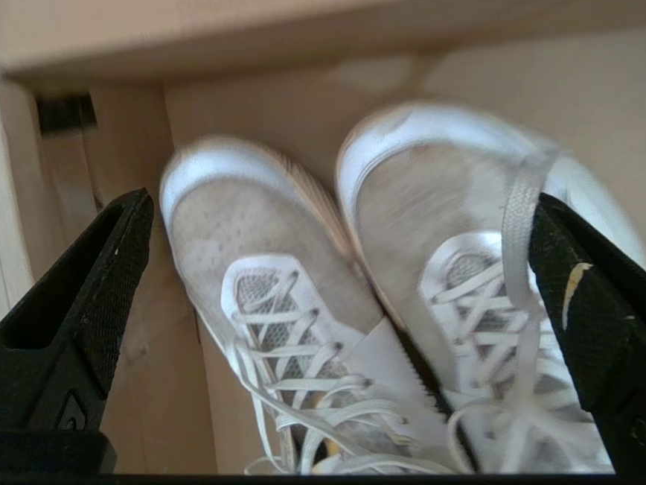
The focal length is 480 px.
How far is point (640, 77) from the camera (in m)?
0.22
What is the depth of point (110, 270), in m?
0.09
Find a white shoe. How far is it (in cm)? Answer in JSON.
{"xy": [281, 296], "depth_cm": 23.8}
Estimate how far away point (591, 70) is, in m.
0.23
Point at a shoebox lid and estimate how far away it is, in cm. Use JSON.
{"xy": [53, 13], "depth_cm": 18.3}
